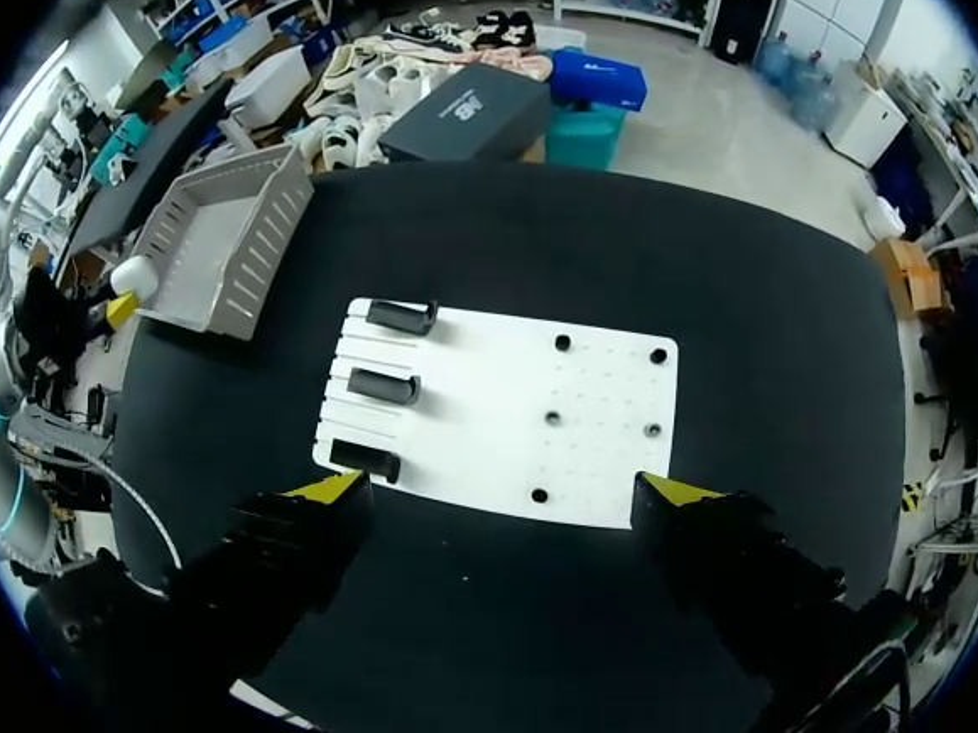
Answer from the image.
Along the camera's viewing axis, the board located at (499,429) is 11 in out.
The span of the board located at (499,429) from edge to edge is 6 in.
